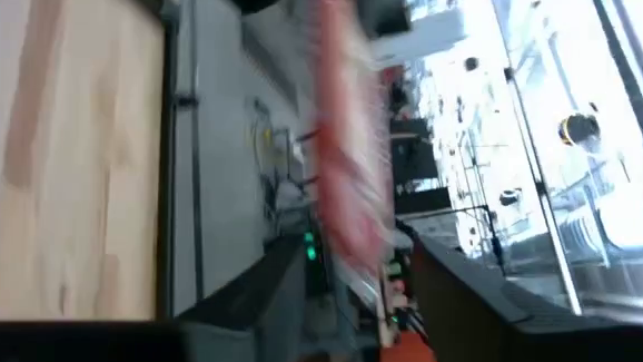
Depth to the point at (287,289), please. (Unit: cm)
It's about 8.1 cm away.
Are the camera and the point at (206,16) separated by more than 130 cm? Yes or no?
Yes
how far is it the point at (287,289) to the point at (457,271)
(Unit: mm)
Just about 38 mm.
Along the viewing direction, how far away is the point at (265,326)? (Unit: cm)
Its depth is about 6.6 cm.
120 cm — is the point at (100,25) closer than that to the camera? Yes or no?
Yes
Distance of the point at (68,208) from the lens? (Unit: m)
0.425 m.
